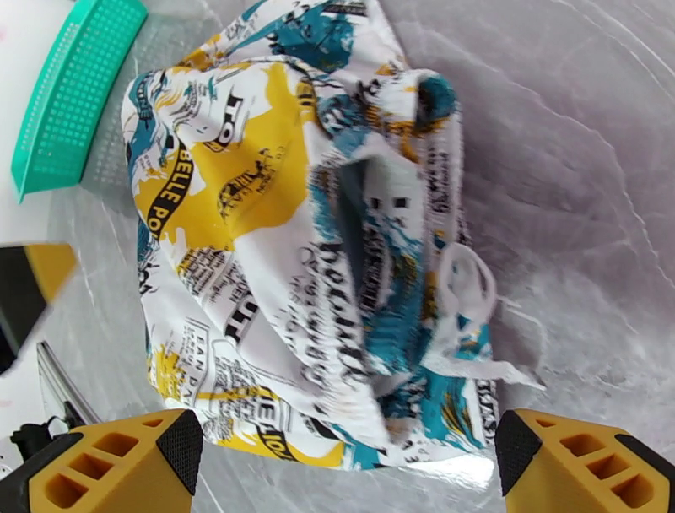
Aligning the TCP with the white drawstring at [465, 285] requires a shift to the right.
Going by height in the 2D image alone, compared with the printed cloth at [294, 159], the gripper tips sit lower.
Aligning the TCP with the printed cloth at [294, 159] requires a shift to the left.
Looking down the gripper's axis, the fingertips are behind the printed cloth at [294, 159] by 4 in.
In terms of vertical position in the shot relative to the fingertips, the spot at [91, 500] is further down.
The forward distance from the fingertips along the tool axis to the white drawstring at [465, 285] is 3 in.
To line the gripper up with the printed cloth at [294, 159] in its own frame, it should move 1 in left and 2 in up.
